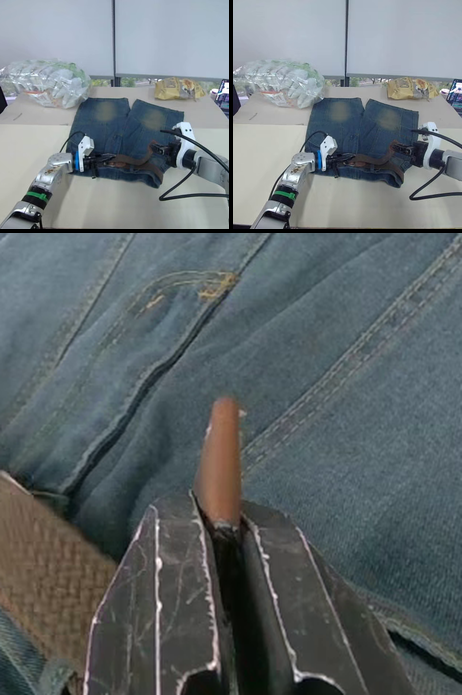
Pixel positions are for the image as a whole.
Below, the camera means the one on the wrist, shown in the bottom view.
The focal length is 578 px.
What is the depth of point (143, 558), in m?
0.075
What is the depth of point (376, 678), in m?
0.061
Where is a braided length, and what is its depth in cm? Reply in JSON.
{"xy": [37, 565], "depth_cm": 18.8}
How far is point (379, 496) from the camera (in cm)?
18.6
